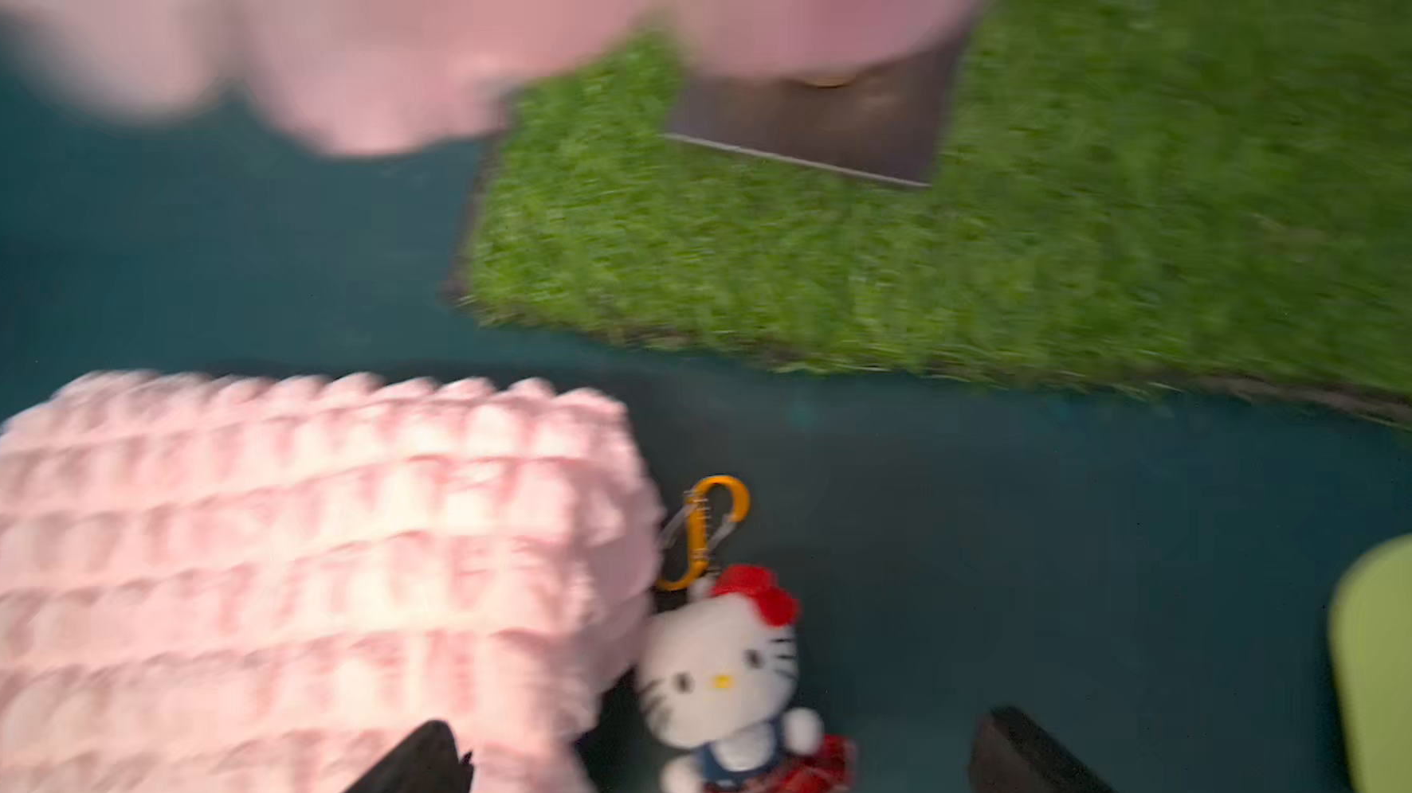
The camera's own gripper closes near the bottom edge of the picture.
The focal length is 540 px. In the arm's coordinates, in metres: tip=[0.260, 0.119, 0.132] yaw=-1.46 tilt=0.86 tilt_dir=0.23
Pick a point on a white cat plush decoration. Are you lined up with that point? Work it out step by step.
White cat plush decoration: pixel (723, 687)
Spot straight below the gripper: (741, 730)
Offset right in the image ~ -0.006 m
Offset up in the image ~ 0.013 m
Image right, in the arm's axes = (cos(yaw), sin(yaw)) = (cos(-1.46), sin(-1.46)) = (0.111, -0.994)
Image up, in the arm's axes = (-sin(yaw), cos(yaw)) = (0.994, 0.111)
Move = offset right * image right + offset up * image up = -0.006 * (0.111, -0.994) + 0.013 * (0.994, 0.111) = (0.012, 0.007) m
New position = tip + move = (0.260, 0.119) + (0.012, 0.007) = (0.272, 0.126) m
Length of the move = sqrt(0.012**2 + 0.007**2) = 0.014 m
Lined up (within 0.02 m)? 0.014 < 0.02, so yes
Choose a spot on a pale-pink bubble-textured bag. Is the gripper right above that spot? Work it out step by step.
Pale-pink bubble-textured bag: pixel (268, 596)
Spot straight below the gripper: (741, 730)
Offset right in the image ~ -0.157 m
Offset up in the image ~ 0.038 m
Image right, in the arm's axes = (cos(yaw), sin(yaw)) = (cos(-1.46), sin(-1.46)) = (0.111, -0.994)
Image up, in the arm's axes = (-sin(yaw), cos(yaw)) = (0.994, 0.111)
Move = offset right * image right + offset up * image up = -0.157 * (0.111, -0.994) + 0.038 * (0.994, 0.111) = (0.020, 0.160) m
New position = tip + move = (0.260, 0.119) + (0.020, 0.160) = (0.280, 0.279) m
Length of the move = sqrt(0.020**2 + 0.160**2) = 0.161 m
Lined up (within 0.02 m)? 0.161 >= 0.02, so no
